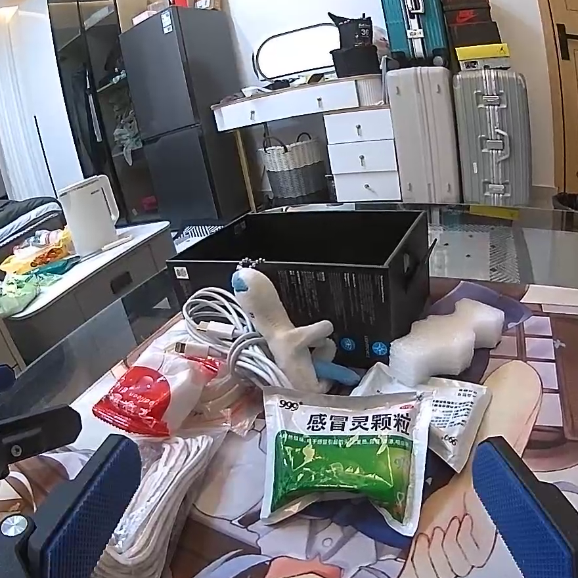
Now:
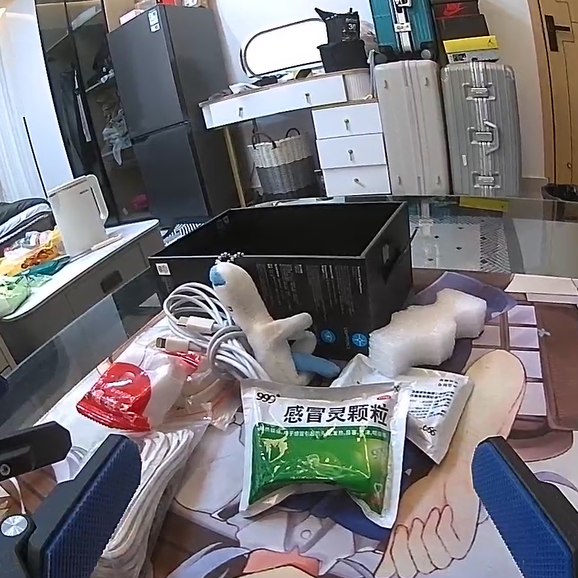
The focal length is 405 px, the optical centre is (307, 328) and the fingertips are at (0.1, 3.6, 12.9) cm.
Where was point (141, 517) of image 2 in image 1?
[161, 524]
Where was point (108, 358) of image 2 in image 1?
[123, 361]
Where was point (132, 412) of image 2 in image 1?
[151, 417]
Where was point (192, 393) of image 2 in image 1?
[211, 398]
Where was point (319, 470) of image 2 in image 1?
[343, 478]
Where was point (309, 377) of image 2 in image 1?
[328, 385]
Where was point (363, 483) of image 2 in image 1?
[386, 492]
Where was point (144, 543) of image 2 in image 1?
[164, 550]
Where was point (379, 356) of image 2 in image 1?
[400, 365]
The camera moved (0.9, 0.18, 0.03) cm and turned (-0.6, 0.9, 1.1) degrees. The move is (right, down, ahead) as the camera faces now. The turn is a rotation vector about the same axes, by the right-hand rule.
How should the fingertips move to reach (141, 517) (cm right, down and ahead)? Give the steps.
In image 1: (161, 524)
Lens distortion: too large to triangulate
Estimated depth ≈ 15.7 cm
Right of the camera ≈ -7.5 cm
Down from the camera ≈ 8.6 cm
From the fingertips = (right, down, depth) - fingertips = (-7.5, 8.6, 15.7) - (0.1, 3.6, 12.9) = (-7.6, 5.0, 2.8) cm
Between the fingers? no
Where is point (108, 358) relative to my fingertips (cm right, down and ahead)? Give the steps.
In image 1: (123, 361)
Lens distortion: too large to triangulate
Estimated depth ≈ 32.2 cm
Right of the camera ≈ -17.4 cm
Down from the camera ≈ 2.6 cm
From the fingertips = (right, down, depth) - fingertips = (-17.4, 2.6, 32.2) - (0.1, 3.6, 12.9) = (-17.5, -1.0, 19.3) cm
Between the fingers? no
